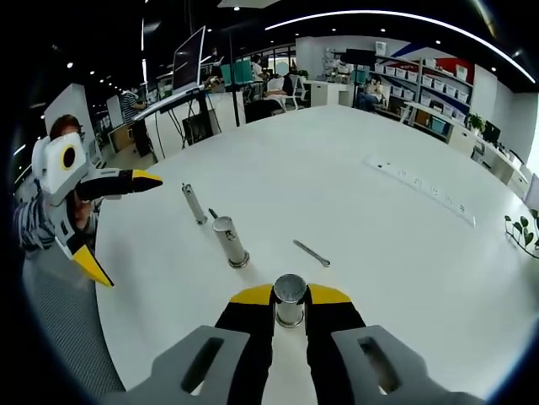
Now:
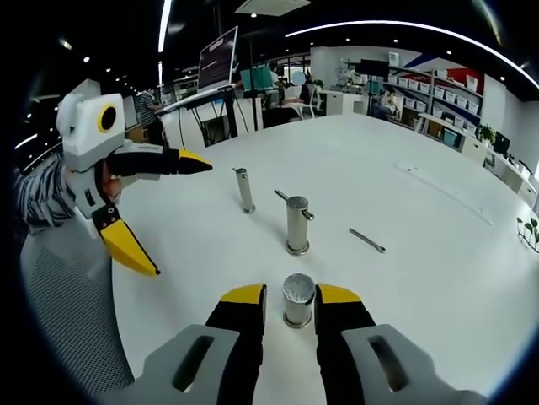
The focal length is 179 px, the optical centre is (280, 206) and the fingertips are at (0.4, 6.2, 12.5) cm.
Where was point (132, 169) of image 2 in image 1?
[97, 193]
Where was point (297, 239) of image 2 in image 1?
[236, 252]
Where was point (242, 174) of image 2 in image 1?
[188, 190]
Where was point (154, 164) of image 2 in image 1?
[113, 186]
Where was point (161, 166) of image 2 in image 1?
[119, 188]
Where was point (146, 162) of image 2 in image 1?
[106, 186]
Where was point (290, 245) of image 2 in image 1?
[230, 258]
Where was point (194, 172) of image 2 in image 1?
[147, 189]
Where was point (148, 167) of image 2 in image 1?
[109, 190]
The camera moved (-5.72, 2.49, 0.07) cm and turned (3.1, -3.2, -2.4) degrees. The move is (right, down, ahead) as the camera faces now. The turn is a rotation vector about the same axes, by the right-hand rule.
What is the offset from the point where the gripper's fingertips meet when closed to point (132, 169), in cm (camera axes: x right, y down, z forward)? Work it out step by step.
Same point in image 1: (97, 193)
Lens distortion: too large to triangulate
Estimated depth: about 15.2 cm
Right of the camera: about -17.3 cm
Down from the camera: about -4.3 cm
Offset = (right, down, depth) - fingertips = (-17.3, -4.3, 15.2) - (0.4, 6.2, 12.5) = (-17.7, -10.5, 2.7) cm
Would closing now pinch that exact spot? no
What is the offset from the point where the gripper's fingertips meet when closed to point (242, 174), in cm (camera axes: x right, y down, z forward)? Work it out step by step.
Same point in image 1: (188, 190)
Lens distortion: too large to triangulate
Estimated depth: about 21.0 cm
Right of the camera: about -4.5 cm
Down from the camera: about -3.9 cm
Offset = (right, down, depth) - fingertips = (-4.5, -3.9, 21.0) - (0.4, 6.2, 12.5) = (-4.9, -10.1, 8.5) cm
Would closing now pinch that exact spot? no
